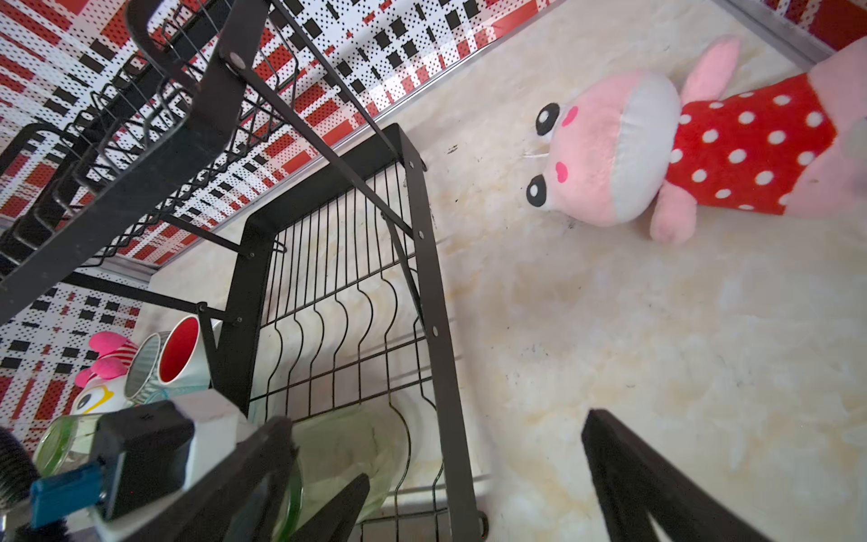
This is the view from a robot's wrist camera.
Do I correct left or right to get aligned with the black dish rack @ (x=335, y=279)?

Left

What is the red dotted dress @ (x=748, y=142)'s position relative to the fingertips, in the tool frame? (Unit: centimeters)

Right: 19.9 centimetres; up: 6.8 centimetres; forward: 14.7 centimetres

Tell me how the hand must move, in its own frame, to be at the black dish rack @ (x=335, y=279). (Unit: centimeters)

Left: 13.4 centimetres; down: 10.2 centimetres; forward: 28.3 centimetres

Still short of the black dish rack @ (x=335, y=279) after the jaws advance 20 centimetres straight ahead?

Yep

